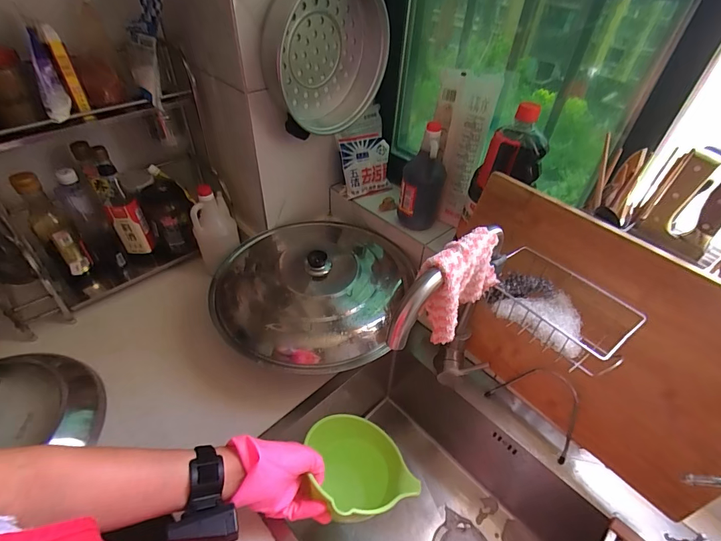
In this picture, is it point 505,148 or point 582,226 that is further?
point 505,148

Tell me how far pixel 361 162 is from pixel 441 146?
0.627 feet

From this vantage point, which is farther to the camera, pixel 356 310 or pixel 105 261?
pixel 105 261

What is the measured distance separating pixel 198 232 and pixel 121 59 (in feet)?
1.088

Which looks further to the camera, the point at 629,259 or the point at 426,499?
the point at 426,499

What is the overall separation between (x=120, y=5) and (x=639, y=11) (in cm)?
113.1

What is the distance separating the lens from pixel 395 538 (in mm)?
702

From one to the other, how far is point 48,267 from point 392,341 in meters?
0.771

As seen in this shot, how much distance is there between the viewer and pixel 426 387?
86.8 cm

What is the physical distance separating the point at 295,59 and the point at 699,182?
25.09 inches

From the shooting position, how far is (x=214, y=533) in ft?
1.283

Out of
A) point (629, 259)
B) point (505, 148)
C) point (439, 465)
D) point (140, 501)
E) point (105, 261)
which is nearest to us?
point (140, 501)

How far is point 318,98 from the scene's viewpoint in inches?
30.78

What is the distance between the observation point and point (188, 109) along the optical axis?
780mm

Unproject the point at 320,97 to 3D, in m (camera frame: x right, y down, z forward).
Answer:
(-0.084, -0.359, 0.783)

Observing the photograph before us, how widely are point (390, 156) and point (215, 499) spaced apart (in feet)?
2.636

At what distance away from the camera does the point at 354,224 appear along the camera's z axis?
92.4 cm

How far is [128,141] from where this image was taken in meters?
0.766

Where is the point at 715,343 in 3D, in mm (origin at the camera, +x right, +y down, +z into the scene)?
(420, 86, 447)

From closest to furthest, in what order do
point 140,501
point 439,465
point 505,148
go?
point 140,501
point 505,148
point 439,465

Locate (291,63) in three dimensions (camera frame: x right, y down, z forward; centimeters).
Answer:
(-12.6, -38.1, 69.4)

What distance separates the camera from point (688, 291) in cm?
45.5

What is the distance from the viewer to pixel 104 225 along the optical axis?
804 mm
